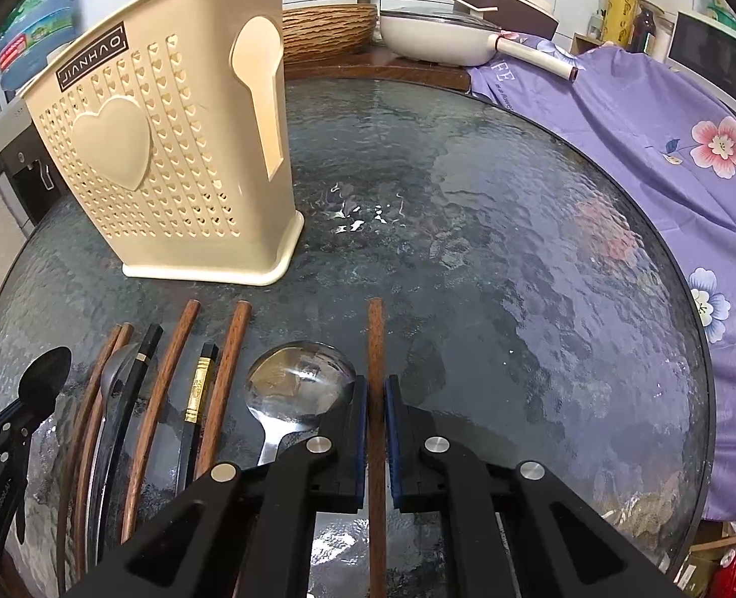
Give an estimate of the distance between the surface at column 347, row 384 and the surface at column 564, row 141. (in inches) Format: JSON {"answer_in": 16.1}
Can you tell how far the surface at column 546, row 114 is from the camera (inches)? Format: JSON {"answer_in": 18.6}
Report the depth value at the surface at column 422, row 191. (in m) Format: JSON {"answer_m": 0.222}
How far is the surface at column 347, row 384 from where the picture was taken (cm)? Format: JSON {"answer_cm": 12.9}
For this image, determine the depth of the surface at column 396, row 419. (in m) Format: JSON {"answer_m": 0.089}
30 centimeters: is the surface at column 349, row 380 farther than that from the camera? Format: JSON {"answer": false}
